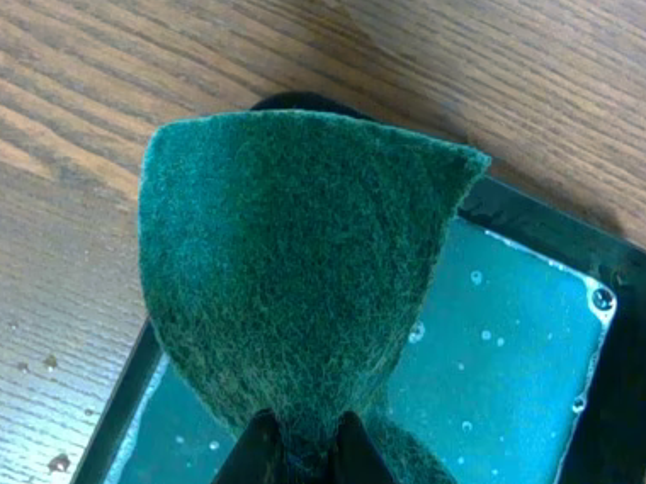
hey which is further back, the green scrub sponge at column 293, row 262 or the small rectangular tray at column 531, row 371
The small rectangular tray
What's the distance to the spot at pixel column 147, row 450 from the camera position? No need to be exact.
20 cm
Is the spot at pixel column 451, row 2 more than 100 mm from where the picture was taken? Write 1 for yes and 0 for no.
1
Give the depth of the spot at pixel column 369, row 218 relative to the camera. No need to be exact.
11 cm
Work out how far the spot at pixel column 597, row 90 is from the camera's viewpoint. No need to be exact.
26 cm
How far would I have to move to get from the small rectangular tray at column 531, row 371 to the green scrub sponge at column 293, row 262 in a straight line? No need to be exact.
17 cm
